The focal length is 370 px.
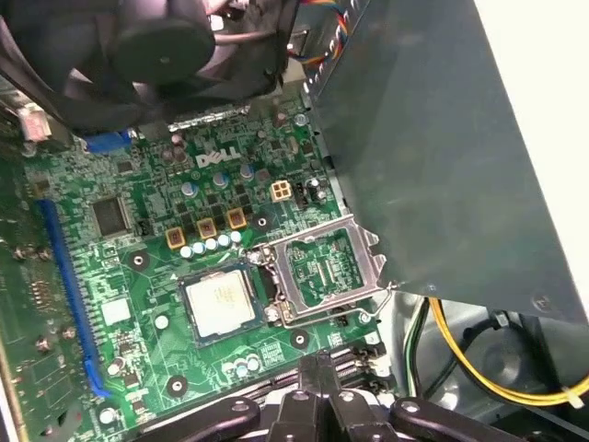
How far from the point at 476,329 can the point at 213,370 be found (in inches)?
7.12

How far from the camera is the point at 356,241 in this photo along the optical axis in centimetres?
21.1

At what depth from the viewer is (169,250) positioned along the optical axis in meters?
0.214

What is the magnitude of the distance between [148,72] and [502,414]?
29.1 centimetres

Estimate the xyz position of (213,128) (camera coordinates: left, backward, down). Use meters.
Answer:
(0.050, -0.226, -0.060)

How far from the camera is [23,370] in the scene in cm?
13.9

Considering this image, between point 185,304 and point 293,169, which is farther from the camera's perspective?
point 293,169

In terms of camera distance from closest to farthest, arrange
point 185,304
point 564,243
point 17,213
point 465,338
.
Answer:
point 564,243 < point 17,213 < point 185,304 < point 465,338

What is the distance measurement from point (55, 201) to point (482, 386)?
10.17 inches

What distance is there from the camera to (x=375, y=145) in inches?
7.06

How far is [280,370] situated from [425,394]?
0.336ft

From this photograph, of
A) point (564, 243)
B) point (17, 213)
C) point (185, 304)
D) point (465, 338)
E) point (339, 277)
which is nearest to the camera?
point (564, 243)

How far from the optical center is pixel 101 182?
0.210m

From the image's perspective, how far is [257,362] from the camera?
0.696ft

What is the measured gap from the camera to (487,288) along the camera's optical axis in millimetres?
131

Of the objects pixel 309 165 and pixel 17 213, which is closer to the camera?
pixel 17 213

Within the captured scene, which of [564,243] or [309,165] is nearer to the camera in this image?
[564,243]

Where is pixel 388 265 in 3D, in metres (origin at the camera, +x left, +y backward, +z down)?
(-0.053, -0.206, 0.023)

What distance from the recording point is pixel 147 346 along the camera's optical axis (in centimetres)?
20.7

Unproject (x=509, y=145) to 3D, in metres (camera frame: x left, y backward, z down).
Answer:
(-0.061, -0.103, -0.023)

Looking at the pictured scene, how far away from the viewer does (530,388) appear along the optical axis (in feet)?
0.839

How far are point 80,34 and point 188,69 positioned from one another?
0.119 feet

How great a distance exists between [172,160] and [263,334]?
0.118 m
